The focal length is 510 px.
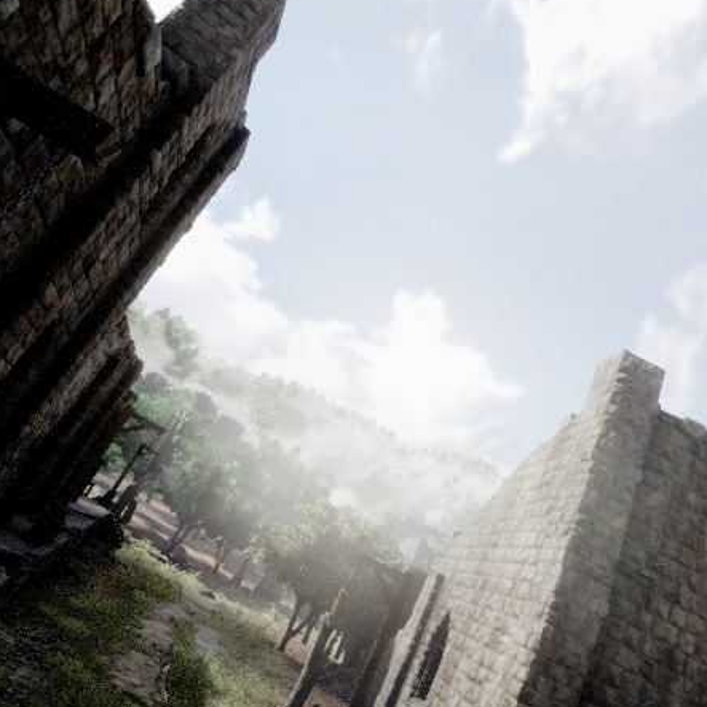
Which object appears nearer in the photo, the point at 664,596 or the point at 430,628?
the point at 664,596

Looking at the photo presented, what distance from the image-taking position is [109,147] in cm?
312

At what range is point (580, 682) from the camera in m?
10.2

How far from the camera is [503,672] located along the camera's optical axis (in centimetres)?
1107

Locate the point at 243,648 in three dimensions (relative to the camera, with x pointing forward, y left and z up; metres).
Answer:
(21.49, 4.58, -12.63)

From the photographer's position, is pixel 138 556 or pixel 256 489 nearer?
pixel 138 556

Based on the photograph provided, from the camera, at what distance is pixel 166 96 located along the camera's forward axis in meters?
9.71

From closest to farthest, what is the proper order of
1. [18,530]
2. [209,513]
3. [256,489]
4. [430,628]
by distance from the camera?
[18,530], [430,628], [209,513], [256,489]

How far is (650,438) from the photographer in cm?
1282

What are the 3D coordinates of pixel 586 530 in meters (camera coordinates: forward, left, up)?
(11.38, -5.56, -4.23)

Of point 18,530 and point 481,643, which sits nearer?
point 481,643

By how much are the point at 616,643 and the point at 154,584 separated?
69.7 ft

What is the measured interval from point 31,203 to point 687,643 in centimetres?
1559

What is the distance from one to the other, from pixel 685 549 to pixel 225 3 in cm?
1618

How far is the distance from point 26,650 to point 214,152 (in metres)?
12.9

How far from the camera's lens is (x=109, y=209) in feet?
30.5

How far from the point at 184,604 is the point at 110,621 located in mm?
10146

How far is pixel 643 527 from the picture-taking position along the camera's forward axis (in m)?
11.9

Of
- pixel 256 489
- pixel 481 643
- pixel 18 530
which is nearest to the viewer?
pixel 481 643

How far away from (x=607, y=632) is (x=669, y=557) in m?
2.53

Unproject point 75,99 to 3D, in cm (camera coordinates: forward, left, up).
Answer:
(714, 349, 320)

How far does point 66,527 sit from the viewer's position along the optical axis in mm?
21086

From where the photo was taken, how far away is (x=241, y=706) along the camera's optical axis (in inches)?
543
